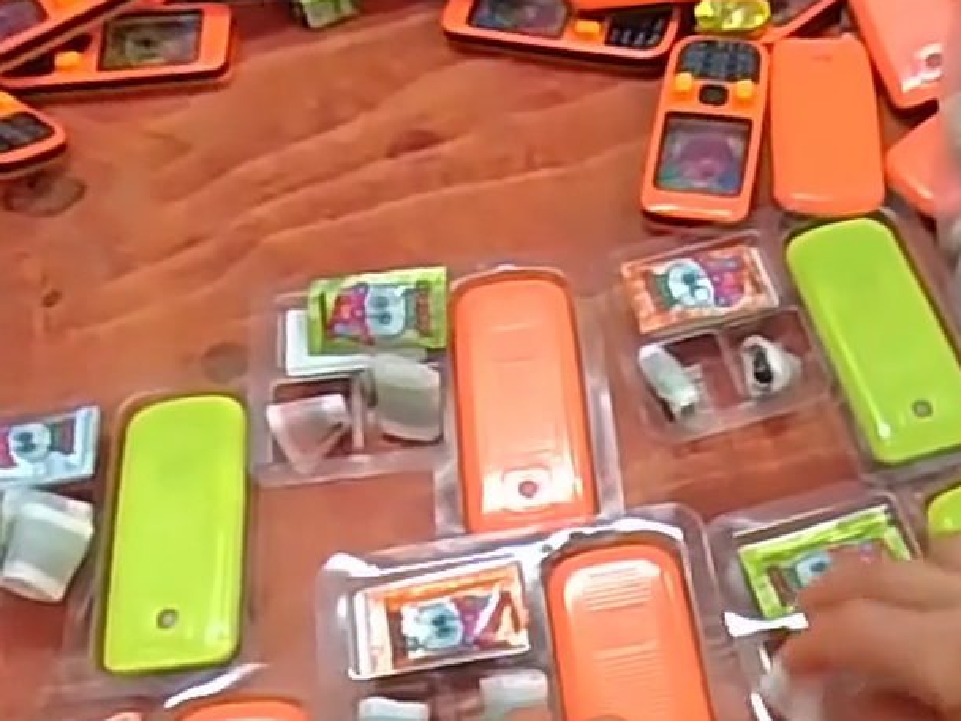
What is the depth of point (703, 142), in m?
0.511
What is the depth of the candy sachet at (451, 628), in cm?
40.0
